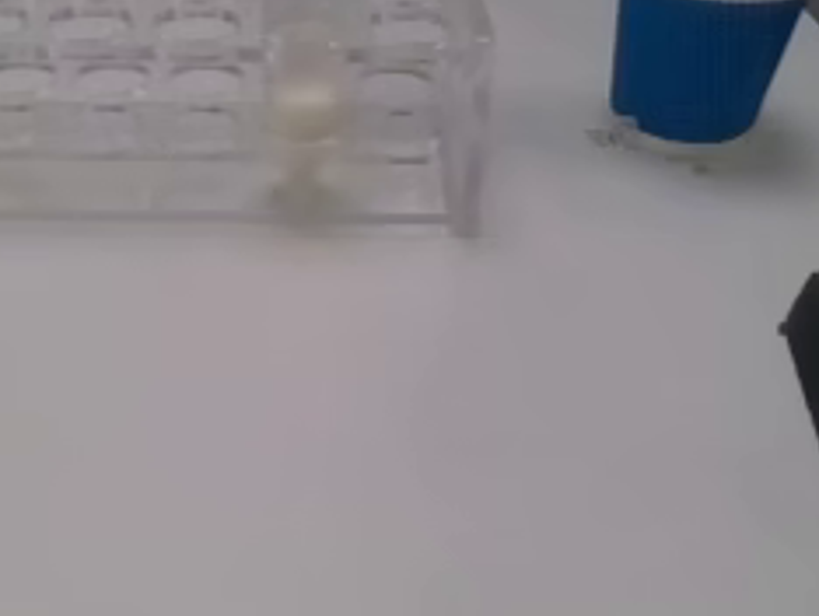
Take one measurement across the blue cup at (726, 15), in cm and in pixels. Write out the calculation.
Physical span ≈ 6.3 cm
Edge pixels: (620, 8), (795, 20)
Apparent span = √((795 - 620)² + (20 - 8)²) = 175 px
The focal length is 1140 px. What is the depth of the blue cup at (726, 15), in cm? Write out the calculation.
Depth = focal length · physical span / apparent span = 1140 · 6.3 / 175 = 41.0 cm
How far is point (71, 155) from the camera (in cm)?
42.5
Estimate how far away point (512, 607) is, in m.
0.29
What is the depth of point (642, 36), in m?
0.44
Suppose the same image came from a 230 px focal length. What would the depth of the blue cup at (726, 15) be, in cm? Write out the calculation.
Depth = focal length · physical span / apparent span = 230 · 6.3 / 175 = 8.3 cm
